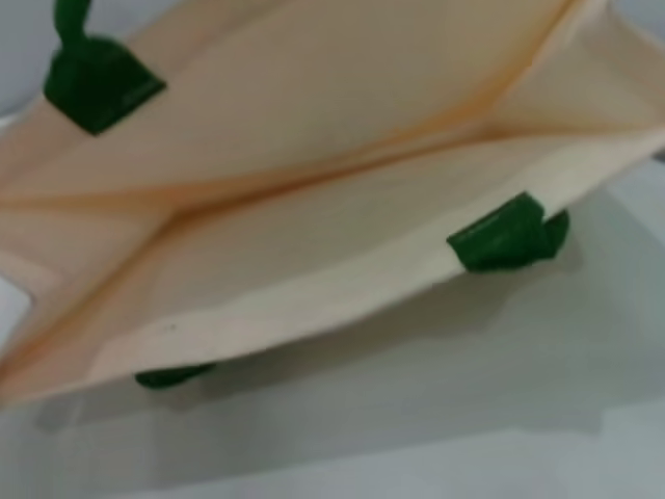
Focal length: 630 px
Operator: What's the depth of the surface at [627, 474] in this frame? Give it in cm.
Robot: about 25.3 cm
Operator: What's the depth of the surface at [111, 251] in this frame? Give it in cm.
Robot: about 32.5 cm
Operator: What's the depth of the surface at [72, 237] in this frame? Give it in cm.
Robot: about 30.8 cm
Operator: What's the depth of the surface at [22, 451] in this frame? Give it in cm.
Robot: about 32.3 cm
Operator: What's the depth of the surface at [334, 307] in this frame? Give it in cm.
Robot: about 27.1 cm
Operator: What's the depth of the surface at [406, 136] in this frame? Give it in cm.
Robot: about 35.3 cm
